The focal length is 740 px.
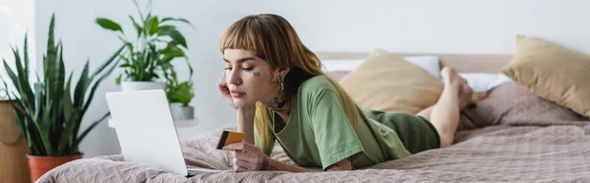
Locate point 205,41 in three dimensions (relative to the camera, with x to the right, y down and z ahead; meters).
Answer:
(-0.49, -0.27, 4.05)

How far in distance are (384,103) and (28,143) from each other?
1609 millimetres

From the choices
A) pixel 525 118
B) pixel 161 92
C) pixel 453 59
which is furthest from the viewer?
pixel 453 59

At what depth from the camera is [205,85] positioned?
4105 millimetres

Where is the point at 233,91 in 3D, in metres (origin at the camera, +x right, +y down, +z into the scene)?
(-0.14, 0.00, 1.70)

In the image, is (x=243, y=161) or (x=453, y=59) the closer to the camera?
(x=243, y=161)

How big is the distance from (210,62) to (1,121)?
1153 mm

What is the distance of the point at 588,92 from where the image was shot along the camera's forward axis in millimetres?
2803

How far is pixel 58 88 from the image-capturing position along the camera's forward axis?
330 centimetres

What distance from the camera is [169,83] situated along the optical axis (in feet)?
12.5

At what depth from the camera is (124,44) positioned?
3732mm

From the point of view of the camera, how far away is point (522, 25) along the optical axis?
3365mm

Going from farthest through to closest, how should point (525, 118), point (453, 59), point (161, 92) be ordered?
1. point (453, 59)
2. point (525, 118)
3. point (161, 92)

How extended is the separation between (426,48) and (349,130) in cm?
207

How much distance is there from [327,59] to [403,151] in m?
1.60

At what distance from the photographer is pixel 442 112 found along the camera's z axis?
2.75 meters

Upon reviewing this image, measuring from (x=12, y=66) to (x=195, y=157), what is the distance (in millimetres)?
1938

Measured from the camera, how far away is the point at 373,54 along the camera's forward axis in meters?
3.31

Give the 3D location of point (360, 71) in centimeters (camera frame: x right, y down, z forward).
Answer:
(28, -9, 318)

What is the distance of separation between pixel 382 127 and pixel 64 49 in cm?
211

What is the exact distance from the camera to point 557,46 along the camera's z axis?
10.0 ft

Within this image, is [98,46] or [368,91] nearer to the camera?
[368,91]

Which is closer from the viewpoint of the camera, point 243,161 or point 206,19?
point 243,161
